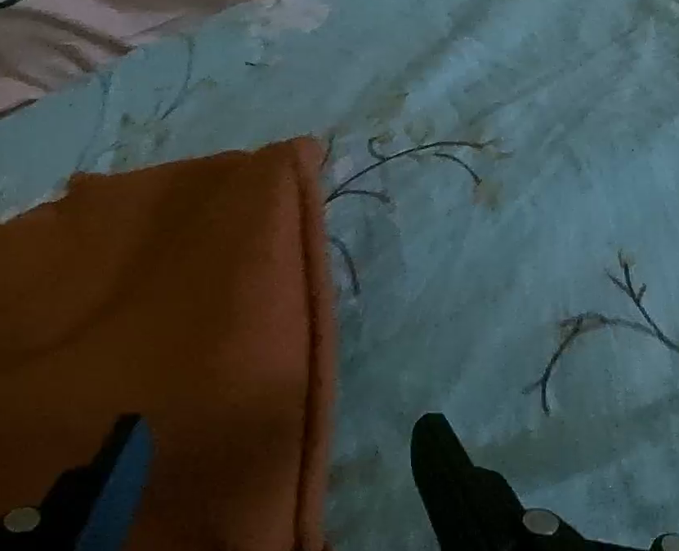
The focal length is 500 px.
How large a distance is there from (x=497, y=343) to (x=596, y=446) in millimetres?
48

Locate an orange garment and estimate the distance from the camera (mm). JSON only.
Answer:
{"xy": [137, 341], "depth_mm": 184}

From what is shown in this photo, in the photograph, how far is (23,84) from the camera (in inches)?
13.26

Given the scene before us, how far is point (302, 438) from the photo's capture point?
0.142m

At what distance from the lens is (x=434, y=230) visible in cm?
18.2

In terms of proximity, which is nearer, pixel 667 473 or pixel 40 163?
pixel 667 473

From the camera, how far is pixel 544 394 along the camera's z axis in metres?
0.144

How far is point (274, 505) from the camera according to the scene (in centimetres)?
13.4

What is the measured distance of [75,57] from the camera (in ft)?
1.069

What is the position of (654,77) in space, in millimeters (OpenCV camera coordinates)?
(143, -87, 179)

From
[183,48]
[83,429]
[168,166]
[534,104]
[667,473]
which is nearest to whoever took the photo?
[667,473]

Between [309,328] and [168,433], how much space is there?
5.9cm

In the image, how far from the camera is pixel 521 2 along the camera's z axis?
227 millimetres

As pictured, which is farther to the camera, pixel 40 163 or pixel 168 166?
pixel 40 163

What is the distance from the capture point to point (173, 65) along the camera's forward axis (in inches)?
11.70

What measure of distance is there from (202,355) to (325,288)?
4.8 centimetres

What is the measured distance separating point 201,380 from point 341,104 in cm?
14.5

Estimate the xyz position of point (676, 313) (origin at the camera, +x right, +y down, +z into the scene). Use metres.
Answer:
(0.112, 0.011, 0.139)

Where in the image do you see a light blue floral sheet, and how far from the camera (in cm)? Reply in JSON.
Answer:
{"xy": [610, 179], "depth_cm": 16.8}
